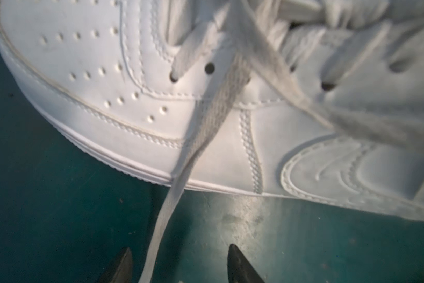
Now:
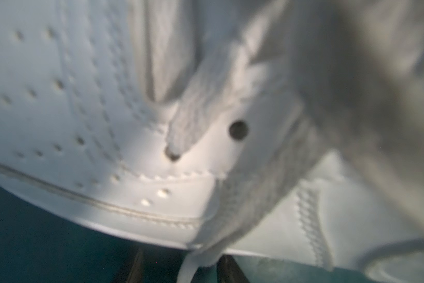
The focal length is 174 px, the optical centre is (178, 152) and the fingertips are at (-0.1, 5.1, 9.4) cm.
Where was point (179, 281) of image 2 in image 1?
[159, 216]
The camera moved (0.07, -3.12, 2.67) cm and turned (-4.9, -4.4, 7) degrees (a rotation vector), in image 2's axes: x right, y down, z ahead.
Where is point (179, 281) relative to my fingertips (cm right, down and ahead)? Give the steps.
Same point in image 1: (159, 216)
Lens distortion: small
With the camera's turn undone = (159, 216) rotated by (4.9, 4.4, -7) degrees = (180, 200)
Disparity in y = 200 - 281 = -81 px
Pixels from centre = 200 - 152 = 48 px
Depth = (focal length × move down - pixels from centre × move ahead) / disparity = (174 × (-3.12) - 48 × 2.67) / (-81) = (-542.88 - 128.16) / (-81) = -671.04 / (-81) = 8.3 cm
Right of the camera ≈ 0.0 cm
Down from the camera ≈ 5.7 cm
From the fingertips = (right, down, depth) - fingertips = (0.0, 5.7, 8.3) - (-0.1, 5.1, 9.4) = (0.1, 0.6, -1.1) cm
Between the fingers? yes
